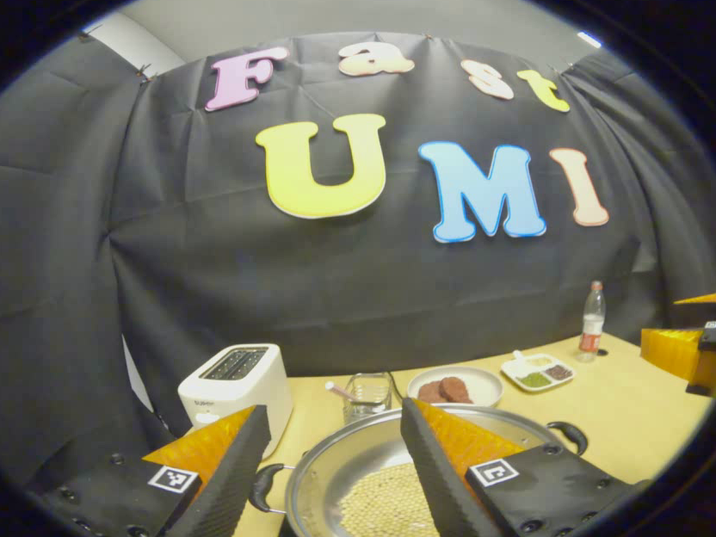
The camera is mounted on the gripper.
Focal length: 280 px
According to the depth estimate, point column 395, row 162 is 70cm from the camera.
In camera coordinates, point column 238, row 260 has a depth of 67cm.
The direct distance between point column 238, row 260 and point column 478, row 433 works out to 69cm.
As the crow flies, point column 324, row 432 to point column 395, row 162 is 75cm.
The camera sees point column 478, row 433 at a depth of 9cm.
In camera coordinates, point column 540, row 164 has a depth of 71cm.
